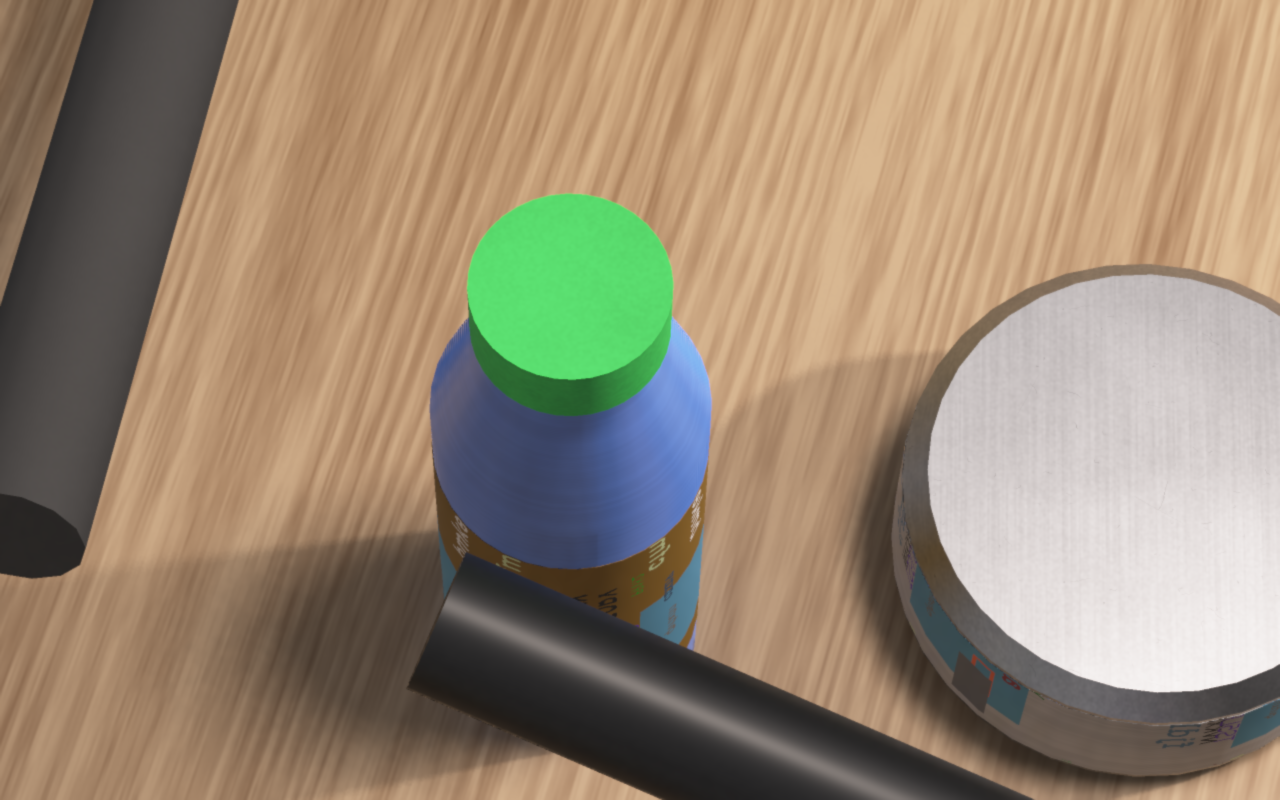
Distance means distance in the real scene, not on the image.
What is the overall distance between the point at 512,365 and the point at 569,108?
180mm

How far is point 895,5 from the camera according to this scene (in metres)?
0.792

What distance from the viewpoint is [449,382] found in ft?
2.103

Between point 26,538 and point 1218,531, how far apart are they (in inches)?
8.49

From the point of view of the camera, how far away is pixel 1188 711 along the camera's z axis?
70.0 cm

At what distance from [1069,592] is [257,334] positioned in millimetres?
158

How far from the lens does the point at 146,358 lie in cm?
76.0

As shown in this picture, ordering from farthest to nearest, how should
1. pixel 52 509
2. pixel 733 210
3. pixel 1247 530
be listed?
pixel 733 210 > pixel 1247 530 > pixel 52 509

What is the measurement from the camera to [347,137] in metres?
0.779

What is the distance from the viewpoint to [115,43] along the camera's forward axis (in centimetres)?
63.8

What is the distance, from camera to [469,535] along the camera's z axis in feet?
2.165

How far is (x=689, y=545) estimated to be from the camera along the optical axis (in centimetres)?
67.5

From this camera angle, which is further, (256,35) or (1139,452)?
(256,35)

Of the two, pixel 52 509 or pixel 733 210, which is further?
pixel 733 210

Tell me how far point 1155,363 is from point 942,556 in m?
0.052

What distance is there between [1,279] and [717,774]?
0.710 feet

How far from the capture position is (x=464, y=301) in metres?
0.765

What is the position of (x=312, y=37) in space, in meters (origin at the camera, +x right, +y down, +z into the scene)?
(-0.061, -0.068, 0.787)

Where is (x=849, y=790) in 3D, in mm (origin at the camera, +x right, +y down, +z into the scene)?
(30, 56, 608)

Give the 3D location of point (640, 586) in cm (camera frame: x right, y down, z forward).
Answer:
(0.0, 3.0, 67.0)

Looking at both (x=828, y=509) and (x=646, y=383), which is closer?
(x=646, y=383)

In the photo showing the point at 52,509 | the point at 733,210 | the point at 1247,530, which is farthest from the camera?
the point at 733,210

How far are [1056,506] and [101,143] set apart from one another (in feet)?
0.596
